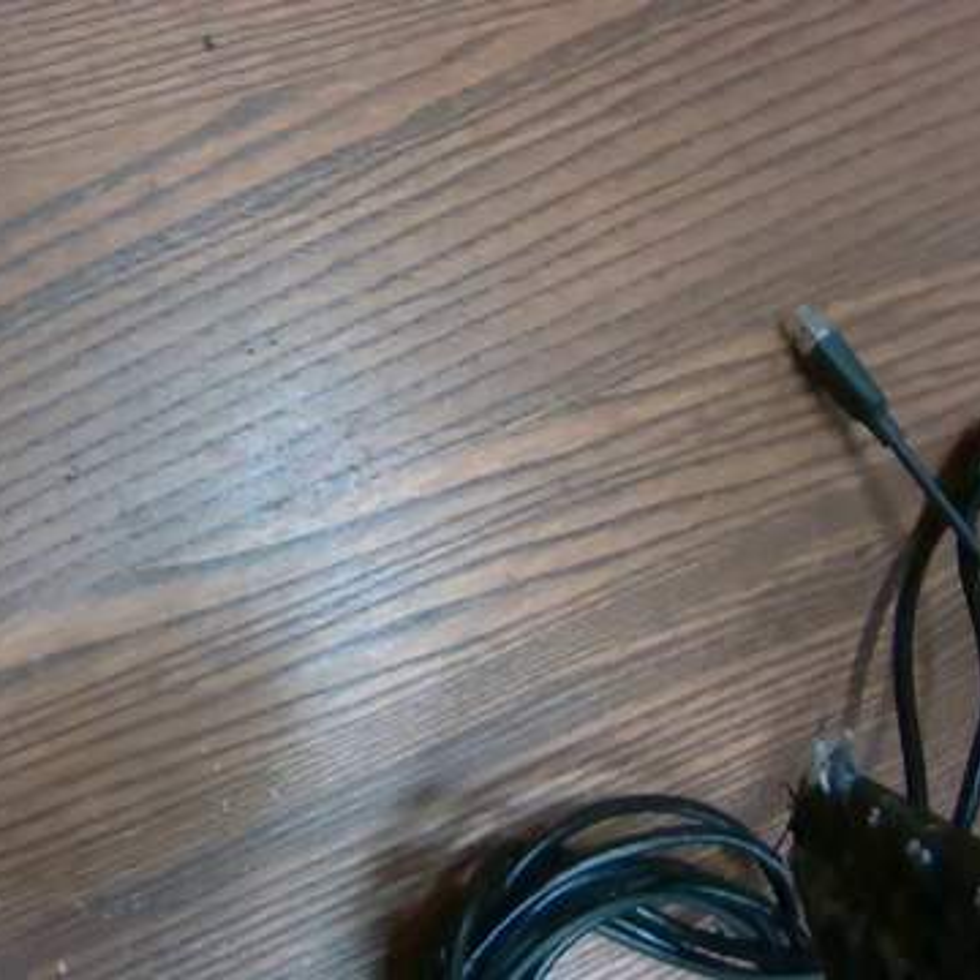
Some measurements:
Question: Tell me if the fingertips are on the left or right side of the coil at pixel column 635, row 886 as seen in the image.
Answer: Left

Question: Does the gripper undershoot the coil at pixel column 635, row 886 with its fingertips when it advances 60 millimetres in its pointing direction?
Answer: Yes

